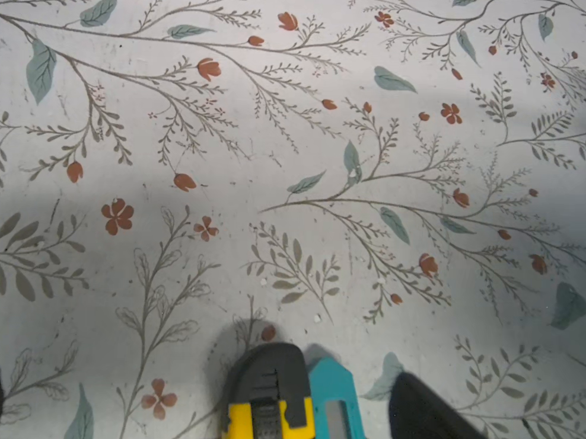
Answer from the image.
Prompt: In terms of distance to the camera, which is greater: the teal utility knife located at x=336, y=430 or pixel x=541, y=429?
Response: pixel x=541, y=429

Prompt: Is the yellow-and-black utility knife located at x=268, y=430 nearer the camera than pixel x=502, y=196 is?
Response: yes

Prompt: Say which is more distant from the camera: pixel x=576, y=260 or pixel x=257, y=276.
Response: pixel x=576, y=260

